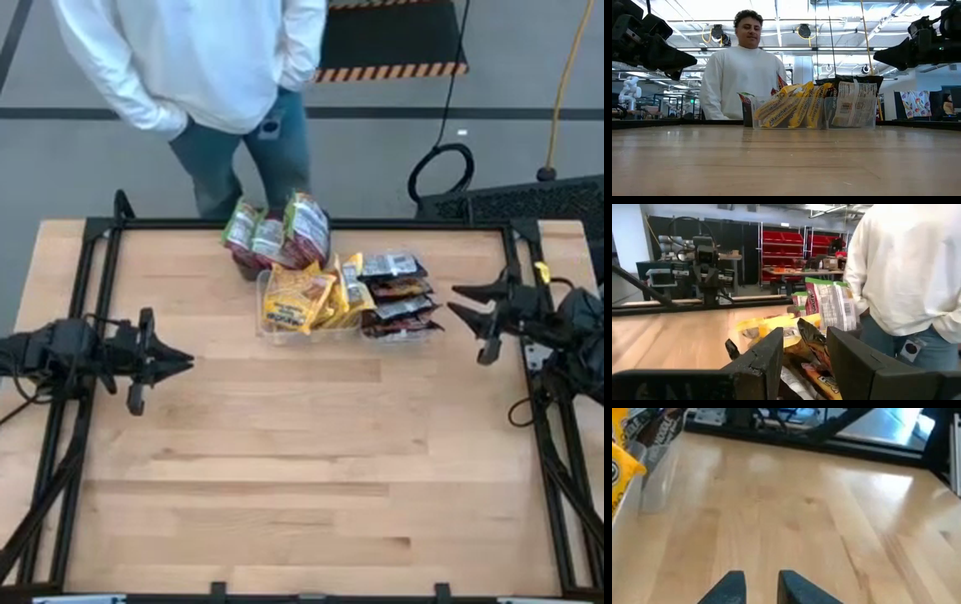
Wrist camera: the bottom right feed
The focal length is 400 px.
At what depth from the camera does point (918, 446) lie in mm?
813

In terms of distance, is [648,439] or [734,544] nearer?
[734,544]

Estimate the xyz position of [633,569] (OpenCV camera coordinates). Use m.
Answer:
(-0.125, 0.052, 0.311)

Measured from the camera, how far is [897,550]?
0.446 m

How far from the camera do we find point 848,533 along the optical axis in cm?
45.8

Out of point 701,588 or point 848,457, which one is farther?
point 848,457

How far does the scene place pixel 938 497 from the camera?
639 mm

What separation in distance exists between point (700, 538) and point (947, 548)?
0.929 feet

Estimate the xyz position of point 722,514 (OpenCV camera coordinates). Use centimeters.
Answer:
(-7.1, 1.0, 43.0)

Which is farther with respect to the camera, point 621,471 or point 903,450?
point 903,450

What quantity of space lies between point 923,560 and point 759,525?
0.174m

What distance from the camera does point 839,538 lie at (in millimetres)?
443

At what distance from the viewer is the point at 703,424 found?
0.712 meters

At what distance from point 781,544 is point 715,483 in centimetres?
14.9

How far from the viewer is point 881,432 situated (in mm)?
876

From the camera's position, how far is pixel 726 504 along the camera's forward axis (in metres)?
0.456

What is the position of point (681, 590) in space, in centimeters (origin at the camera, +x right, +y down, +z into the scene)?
(-8.2, 6.6, 30.1)

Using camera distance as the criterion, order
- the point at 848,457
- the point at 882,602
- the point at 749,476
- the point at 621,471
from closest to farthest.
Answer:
the point at 621,471
the point at 882,602
the point at 749,476
the point at 848,457

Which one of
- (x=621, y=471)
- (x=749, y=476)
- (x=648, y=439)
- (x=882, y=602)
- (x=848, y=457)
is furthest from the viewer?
(x=848, y=457)

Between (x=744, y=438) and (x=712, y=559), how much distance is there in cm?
39.0

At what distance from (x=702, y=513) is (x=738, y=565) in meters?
0.097

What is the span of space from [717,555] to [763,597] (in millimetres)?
65

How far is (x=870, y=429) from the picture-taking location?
86.8cm
